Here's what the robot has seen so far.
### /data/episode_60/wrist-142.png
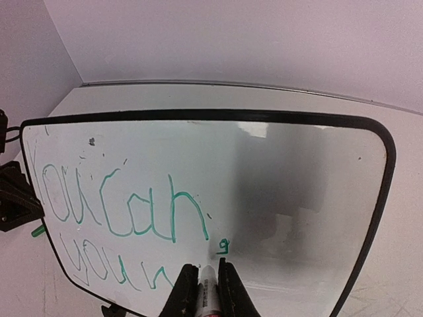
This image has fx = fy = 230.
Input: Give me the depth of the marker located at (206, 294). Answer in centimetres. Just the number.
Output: 7.0
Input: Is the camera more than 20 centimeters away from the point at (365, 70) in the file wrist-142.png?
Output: yep
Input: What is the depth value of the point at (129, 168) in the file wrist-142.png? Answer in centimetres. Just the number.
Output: 13.8
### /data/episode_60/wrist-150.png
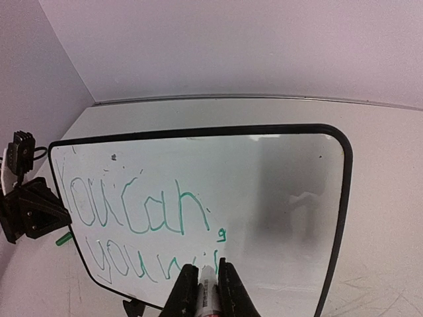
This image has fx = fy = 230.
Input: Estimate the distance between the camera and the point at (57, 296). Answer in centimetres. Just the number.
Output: 28.5
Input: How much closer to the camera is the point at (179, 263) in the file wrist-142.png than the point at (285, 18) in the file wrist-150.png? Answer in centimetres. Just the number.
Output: 21.1
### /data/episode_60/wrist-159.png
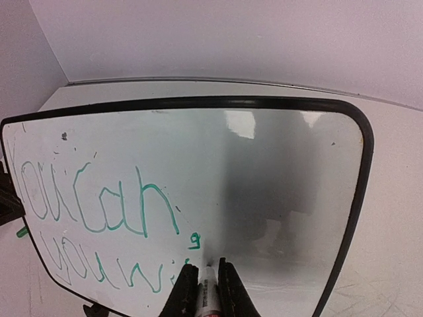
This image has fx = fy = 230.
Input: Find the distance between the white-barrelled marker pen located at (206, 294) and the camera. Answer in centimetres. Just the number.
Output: 7.0
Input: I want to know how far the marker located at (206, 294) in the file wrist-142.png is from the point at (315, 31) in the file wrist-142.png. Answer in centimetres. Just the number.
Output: 44.6
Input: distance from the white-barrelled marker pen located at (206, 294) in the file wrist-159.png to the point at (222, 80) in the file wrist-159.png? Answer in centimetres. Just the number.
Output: 47.1
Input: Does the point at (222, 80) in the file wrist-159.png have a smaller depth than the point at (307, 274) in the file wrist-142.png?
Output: nope
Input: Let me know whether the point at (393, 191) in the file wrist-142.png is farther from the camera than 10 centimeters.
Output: yep
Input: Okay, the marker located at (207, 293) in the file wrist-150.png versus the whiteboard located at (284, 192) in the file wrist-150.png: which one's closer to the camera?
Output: marker
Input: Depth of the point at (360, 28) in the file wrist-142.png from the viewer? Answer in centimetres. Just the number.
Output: 29.9
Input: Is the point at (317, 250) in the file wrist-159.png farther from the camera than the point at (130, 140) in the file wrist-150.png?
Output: nope
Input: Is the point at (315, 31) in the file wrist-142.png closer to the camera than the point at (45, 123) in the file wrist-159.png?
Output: nope
